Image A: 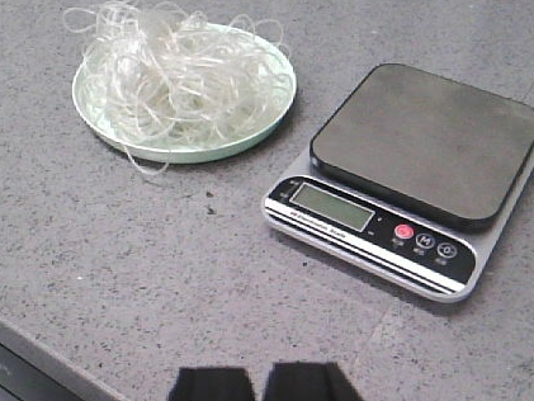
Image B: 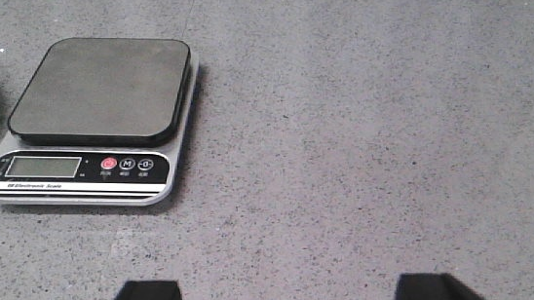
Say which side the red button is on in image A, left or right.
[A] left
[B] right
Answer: [B] right
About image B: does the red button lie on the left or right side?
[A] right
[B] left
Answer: [B] left
